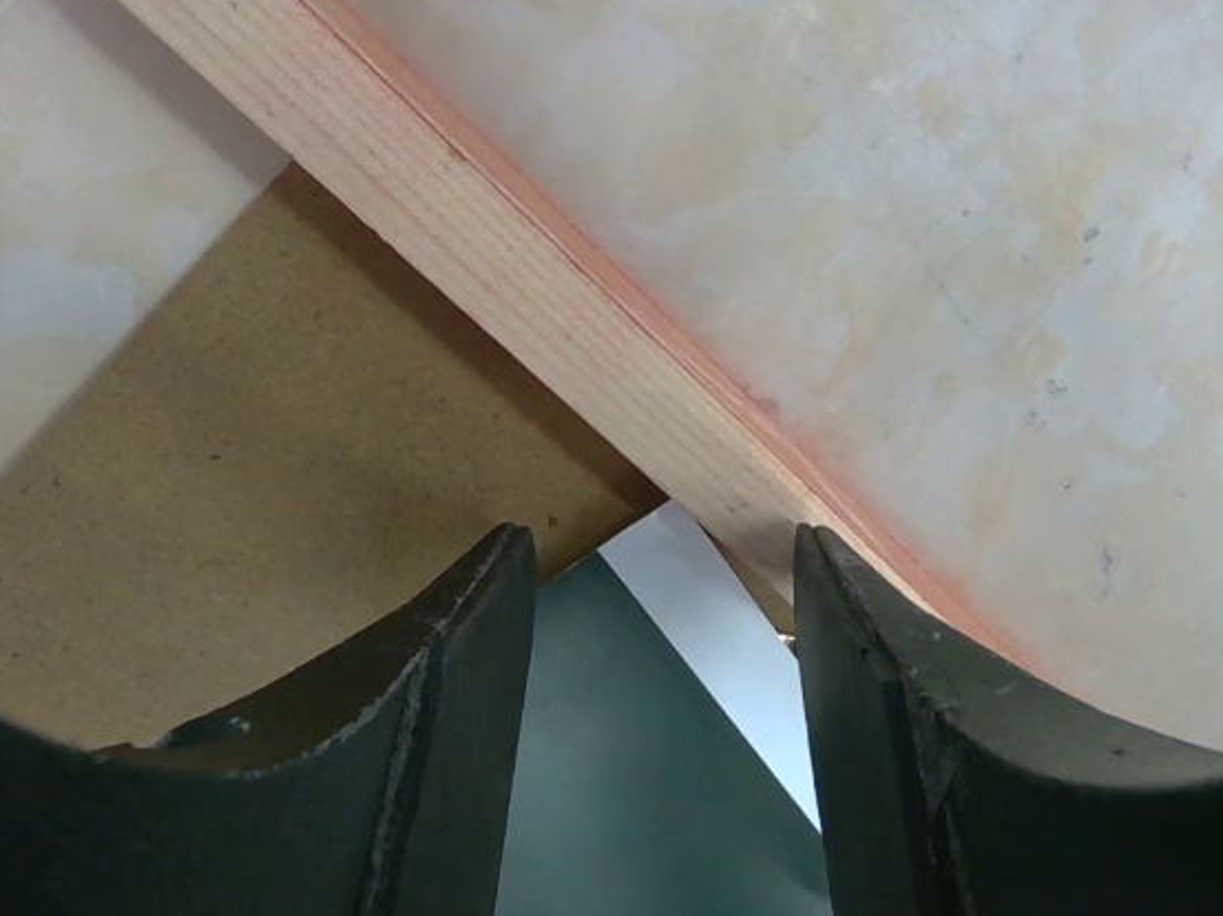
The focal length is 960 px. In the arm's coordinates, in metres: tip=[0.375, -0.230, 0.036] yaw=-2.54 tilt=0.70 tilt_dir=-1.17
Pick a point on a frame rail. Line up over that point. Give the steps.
Frame rail: at (461, 231)
Spot straight below the gripper: (650, 531)
Error right in the picture ~ -0.028 m
Error up in the picture ~ 0.049 m
Picture right, in the arm's axes = (cos(yaw), sin(yaw)) = (cos(-2.54), sin(-2.54)) = (-0.824, -0.566)
Picture up, in the arm's axes = (-sin(yaw), cos(yaw)) = (0.566, -0.824)
Move = error right * picture right + error up * picture up = -0.028 * (-0.824, -0.566) + 0.049 * (0.566, -0.824) = (0.051, -0.025) m
New position = tip + move = (0.375, -0.230) + (0.051, -0.025) = (0.426, -0.255) m
Distance to move = sqrt(0.051**2 + (-0.025)**2) = 0.057 m
Lined up before the move (within 0.02 m)? 0.057 >= 0.02, so no
